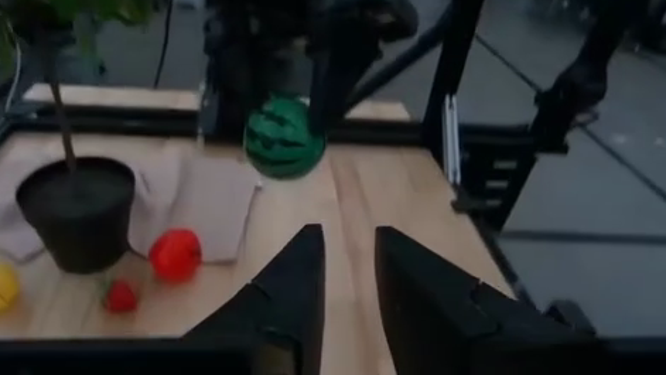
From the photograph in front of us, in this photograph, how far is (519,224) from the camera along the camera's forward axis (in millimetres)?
2165

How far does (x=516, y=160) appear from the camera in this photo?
905 mm

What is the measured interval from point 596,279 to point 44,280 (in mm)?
2011

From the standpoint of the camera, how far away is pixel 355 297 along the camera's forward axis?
550mm

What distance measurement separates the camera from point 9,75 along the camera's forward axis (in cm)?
255.8

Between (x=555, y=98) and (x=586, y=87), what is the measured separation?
0.05 meters

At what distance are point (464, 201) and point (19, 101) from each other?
2.555 feet

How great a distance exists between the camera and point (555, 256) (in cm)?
200.6

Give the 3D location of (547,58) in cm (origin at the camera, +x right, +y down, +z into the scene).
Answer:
(190.1, -114.4, 411.5)

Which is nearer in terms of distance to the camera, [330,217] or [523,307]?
[523,307]

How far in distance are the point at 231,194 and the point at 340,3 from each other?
1.356 ft

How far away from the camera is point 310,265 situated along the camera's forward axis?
0.271 feet

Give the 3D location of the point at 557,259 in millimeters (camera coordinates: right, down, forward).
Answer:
(947, 303, 1991)

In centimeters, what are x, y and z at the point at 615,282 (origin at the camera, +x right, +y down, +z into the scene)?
(114.7, 38.4, 192.6)

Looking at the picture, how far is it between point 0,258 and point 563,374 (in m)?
0.63

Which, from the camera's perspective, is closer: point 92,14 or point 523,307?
point 523,307

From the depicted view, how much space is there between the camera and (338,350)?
489 mm

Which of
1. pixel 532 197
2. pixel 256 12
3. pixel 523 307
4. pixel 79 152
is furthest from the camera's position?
pixel 532 197

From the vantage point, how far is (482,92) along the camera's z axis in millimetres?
3332

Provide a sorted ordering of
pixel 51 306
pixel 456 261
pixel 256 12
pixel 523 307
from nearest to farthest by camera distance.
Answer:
pixel 523 307, pixel 256 12, pixel 51 306, pixel 456 261

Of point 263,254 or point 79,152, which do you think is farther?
point 79,152

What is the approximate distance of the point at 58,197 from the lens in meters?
0.49

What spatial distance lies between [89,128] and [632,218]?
248.0 cm
